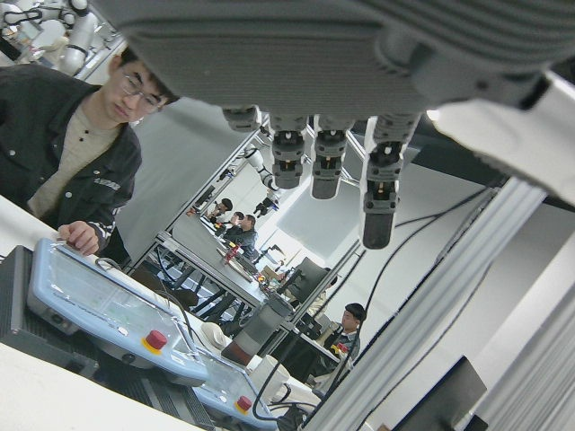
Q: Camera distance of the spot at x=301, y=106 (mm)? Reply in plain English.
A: Relative to the camera, the spot at x=301, y=106 sits at a depth of 91 mm.
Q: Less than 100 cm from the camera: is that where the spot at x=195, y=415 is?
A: Yes.
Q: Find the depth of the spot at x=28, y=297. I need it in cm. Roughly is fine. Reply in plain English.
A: From where the picture was taken, the spot at x=28, y=297 is about 51 cm away.
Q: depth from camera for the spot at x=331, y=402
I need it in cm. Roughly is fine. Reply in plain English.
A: The distance from the camera to the spot at x=331, y=402 is 63 cm.
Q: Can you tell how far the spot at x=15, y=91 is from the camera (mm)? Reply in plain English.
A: Along the camera's viewing axis, the spot at x=15, y=91 is 1033 mm out.
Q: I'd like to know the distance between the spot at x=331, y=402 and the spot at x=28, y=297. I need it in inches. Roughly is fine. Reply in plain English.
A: The segment joining the spot at x=331, y=402 and the spot at x=28, y=297 has a length of 17 in.
